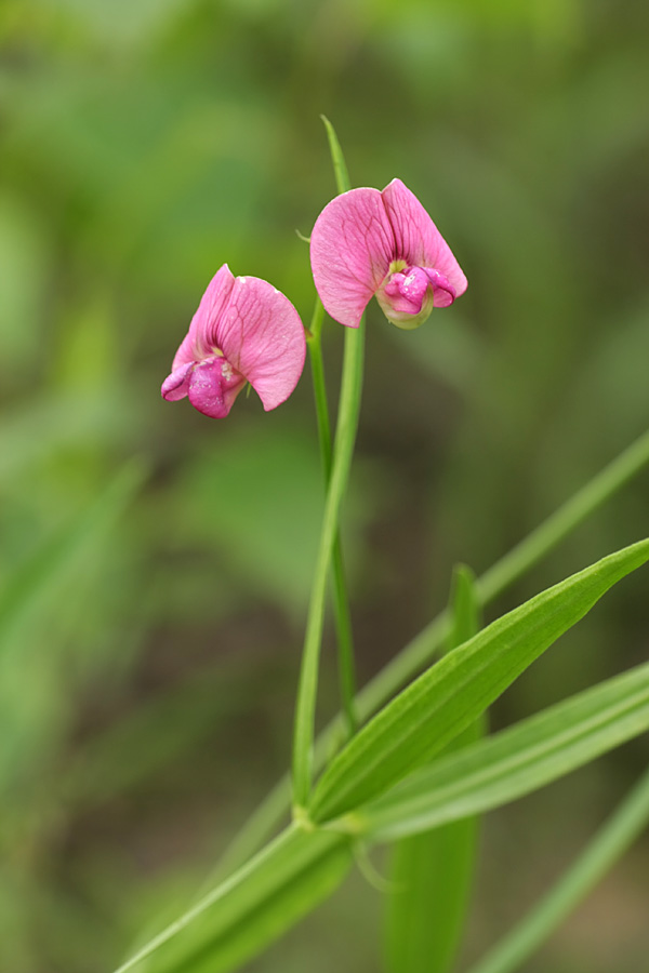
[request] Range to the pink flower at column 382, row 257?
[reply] about 0.172 meters
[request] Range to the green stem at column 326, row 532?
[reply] about 0.181 meters
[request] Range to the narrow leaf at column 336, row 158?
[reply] about 0.178 meters
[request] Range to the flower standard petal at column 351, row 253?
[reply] about 0.168 meters
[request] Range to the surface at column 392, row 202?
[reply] about 0.167 meters
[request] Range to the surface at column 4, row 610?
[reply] about 0.243 meters
